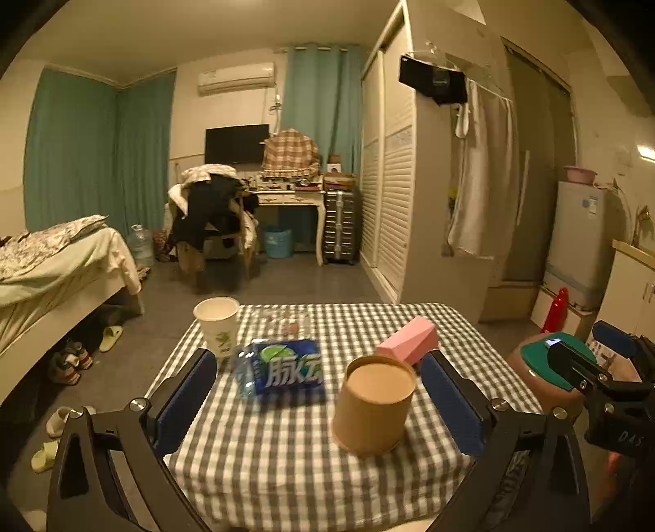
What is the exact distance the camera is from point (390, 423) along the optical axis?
20.8 centimetres

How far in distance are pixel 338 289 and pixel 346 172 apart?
1.343 metres

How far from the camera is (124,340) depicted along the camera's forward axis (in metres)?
1.114

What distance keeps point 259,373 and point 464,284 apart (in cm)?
137.5

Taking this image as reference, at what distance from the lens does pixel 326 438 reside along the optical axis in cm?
24.6

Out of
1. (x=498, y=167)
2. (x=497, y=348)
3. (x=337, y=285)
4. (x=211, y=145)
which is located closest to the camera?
(x=498, y=167)

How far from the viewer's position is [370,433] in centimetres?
21.1

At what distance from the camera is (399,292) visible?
1354 millimetres

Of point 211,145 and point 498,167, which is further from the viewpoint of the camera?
point 211,145

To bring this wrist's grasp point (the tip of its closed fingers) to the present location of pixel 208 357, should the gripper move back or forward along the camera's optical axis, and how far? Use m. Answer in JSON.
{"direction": "back", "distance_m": 0.030}

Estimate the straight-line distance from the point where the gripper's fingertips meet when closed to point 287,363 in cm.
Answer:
17.8

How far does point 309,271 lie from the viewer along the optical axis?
2273mm

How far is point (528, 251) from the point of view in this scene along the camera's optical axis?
1286 millimetres

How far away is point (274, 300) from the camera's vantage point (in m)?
1.713

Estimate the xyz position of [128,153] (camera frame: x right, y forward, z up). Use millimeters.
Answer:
(-2540, 2335, 1694)

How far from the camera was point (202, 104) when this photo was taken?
216.0 centimetres

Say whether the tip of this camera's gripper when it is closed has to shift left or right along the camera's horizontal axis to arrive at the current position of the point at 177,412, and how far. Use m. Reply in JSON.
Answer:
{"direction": "left", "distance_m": 0.050}

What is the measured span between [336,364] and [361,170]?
97.63 inches

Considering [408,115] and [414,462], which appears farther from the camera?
[408,115]

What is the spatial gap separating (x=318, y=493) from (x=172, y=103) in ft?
11.683

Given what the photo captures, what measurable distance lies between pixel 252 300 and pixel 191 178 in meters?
0.935

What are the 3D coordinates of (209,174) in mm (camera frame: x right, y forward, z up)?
(-702, 1427, 683)

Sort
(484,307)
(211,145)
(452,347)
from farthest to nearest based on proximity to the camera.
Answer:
(211,145) → (484,307) → (452,347)

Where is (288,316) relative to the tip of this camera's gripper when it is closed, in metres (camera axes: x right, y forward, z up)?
(-0.047, 0.269, -0.023)

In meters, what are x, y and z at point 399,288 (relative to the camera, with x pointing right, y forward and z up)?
(0.459, 1.379, -0.046)

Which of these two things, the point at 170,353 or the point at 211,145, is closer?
the point at 170,353

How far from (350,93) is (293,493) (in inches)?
117.01
